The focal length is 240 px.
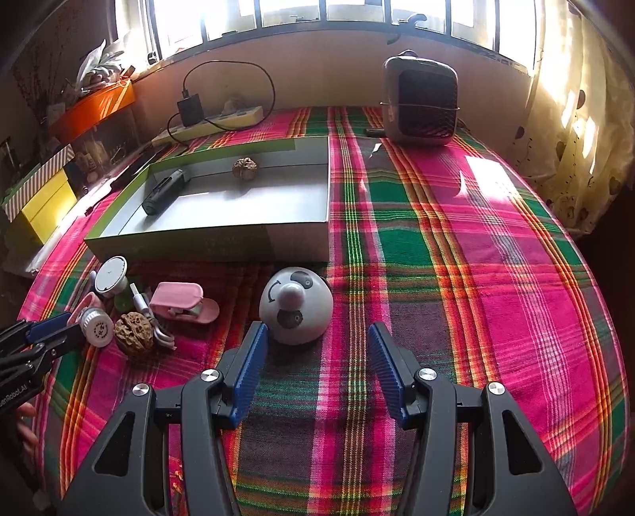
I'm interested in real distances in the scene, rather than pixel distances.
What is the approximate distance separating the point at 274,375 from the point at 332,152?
268mm

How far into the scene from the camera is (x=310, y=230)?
148 mm

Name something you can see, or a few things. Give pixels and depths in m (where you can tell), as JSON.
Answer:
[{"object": "curtain", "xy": [575, 139]}, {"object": "plaid cloth", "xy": [456, 258], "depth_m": 0.164}, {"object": "white panda dome", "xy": [295, 310], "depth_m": 0.124}, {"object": "small heater", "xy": [420, 99], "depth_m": 0.244}]

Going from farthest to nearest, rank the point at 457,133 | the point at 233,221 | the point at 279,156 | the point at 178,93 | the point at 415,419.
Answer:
the point at 178,93, the point at 457,133, the point at 279,156, the point at 233,221, the point at 415,419

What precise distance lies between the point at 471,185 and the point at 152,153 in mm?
541

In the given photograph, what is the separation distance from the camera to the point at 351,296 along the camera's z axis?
5.89 inches

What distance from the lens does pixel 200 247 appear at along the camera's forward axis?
0.165 metres

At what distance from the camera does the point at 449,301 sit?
14.1cm

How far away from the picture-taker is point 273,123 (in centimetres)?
40.5

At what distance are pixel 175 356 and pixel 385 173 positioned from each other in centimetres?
25.6

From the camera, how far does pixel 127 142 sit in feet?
1.471

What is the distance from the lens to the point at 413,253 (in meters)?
0.170

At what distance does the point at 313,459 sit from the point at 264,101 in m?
0.625

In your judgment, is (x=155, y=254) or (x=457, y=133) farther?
(x=457, y=133)

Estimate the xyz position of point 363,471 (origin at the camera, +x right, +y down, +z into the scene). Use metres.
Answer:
(0.023, 0.097, 0.084)

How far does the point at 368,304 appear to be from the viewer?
145mm

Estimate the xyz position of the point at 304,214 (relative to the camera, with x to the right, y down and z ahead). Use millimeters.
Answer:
(-9, -44, 203)

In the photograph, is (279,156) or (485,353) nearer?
(485,353)
